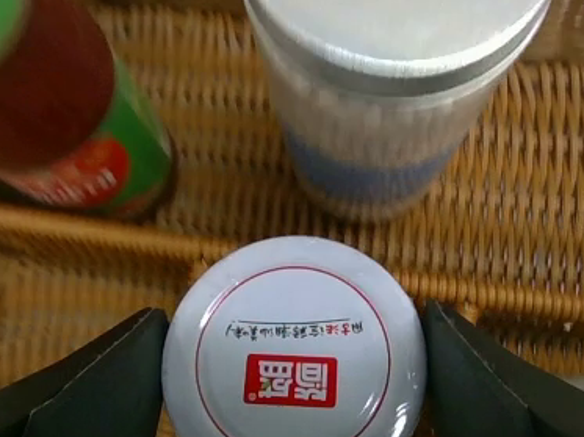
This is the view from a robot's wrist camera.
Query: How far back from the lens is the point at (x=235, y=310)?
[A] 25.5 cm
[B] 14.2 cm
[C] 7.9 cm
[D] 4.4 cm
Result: [B] 14.2 cm
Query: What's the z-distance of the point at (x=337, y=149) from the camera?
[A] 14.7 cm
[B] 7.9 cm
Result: [A] 14.7 cm
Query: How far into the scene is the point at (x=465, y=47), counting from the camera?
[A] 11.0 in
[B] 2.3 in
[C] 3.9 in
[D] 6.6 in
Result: [C] 3.9 in
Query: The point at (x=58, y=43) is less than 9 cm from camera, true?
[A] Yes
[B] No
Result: [B] No
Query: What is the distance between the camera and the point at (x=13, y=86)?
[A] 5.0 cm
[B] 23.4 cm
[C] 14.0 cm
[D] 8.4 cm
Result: [C] 14.0 cm
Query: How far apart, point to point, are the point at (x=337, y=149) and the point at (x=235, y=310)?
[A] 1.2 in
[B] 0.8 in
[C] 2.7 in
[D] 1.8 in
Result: [D] 1.8 in
